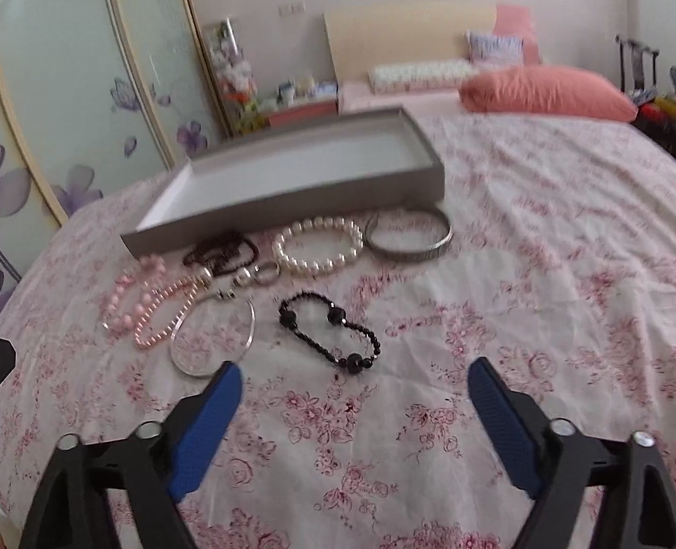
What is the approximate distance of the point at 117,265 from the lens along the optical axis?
1.002 feet

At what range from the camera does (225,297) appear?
22.8 cm

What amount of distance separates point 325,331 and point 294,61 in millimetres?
2242

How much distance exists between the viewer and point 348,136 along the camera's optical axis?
1.318 ft

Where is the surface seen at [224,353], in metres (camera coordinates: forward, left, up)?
(0.190, 0.072, -0.050)

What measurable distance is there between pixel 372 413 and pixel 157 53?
198.7 centimetres

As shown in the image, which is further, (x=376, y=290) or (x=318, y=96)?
(x=318, y=96)

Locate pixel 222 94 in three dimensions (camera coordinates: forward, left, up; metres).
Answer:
(1.867, 0.816, 1.238)

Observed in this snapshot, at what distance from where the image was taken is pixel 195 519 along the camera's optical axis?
11.5 centimetres

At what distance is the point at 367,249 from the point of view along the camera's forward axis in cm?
23.4

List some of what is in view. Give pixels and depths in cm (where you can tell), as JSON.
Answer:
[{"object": "grey metal bangle", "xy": [407, 241]}, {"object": "white pearl bracelet", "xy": [316, 246]}, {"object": "dark bead strand", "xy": [222, 254]}, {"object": "thin silver bangle", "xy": [212, 337]}, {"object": "empty grey tray", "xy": [282, 210], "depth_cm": 26.3}, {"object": "black bead bracelet", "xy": [329, 334]}]

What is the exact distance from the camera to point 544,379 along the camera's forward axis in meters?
0.133

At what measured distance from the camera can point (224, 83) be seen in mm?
1768

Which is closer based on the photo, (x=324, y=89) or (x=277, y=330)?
(x=277, y=330)

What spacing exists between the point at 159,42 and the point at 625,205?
6.857ft

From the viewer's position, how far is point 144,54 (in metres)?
1.145

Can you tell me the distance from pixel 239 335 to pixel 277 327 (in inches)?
1.06

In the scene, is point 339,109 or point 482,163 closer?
point 482,163
